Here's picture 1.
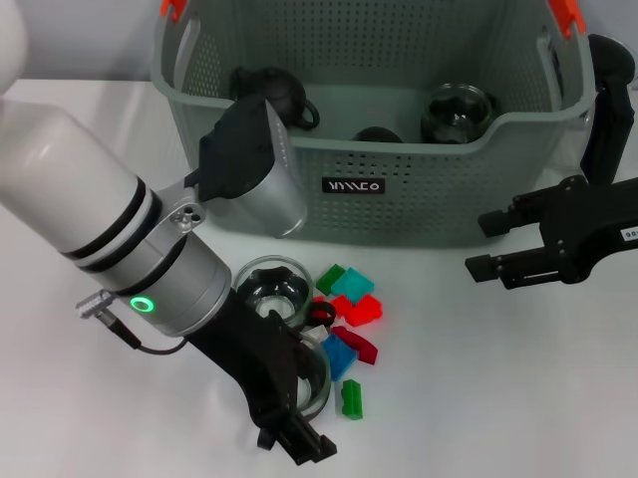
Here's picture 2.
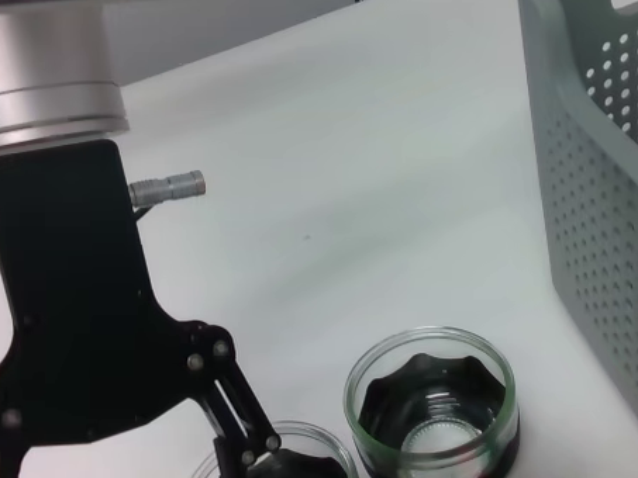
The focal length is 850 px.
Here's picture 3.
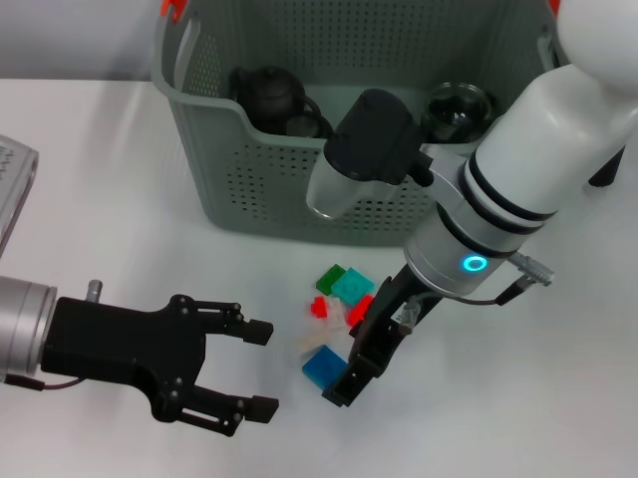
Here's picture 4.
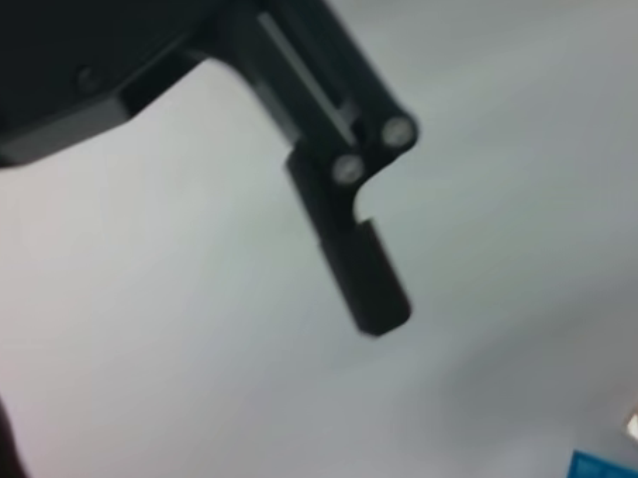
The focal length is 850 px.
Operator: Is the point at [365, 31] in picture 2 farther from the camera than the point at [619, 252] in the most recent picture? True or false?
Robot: true
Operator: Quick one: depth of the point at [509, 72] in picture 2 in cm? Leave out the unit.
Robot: 64.8
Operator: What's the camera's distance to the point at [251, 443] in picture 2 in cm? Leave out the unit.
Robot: 31.4
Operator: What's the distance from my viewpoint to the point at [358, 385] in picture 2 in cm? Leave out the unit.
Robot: 39.5
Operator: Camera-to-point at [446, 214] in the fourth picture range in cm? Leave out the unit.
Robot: 27.5
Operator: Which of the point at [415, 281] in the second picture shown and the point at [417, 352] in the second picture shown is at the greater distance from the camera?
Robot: point at [415, 281] in the second picture shown
